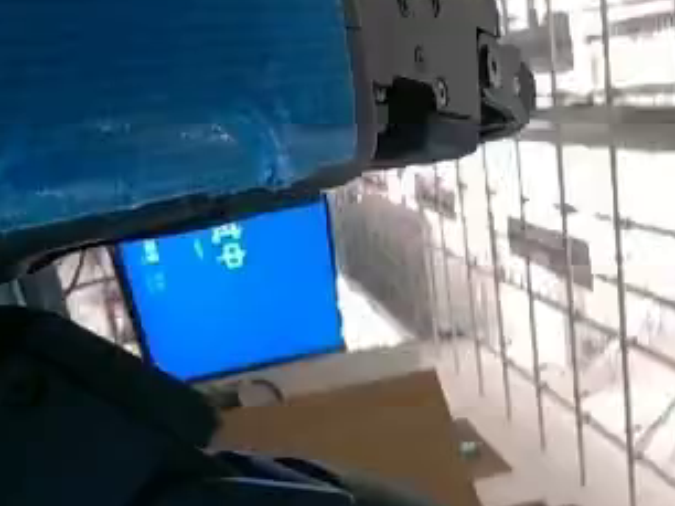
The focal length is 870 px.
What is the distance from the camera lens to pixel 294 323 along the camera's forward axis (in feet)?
4.721

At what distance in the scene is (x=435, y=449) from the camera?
10.723 feet

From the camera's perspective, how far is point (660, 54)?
3367mm

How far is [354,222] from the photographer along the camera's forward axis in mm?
5326

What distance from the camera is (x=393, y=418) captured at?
3339 millimetres
